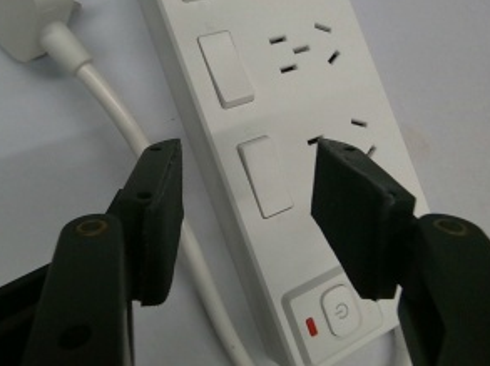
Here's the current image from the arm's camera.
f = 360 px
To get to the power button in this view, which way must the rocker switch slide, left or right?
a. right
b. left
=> a. right
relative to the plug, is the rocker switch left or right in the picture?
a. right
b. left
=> a. right
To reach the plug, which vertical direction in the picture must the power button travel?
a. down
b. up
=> b. up
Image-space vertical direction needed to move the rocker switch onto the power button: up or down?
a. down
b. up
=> a. down
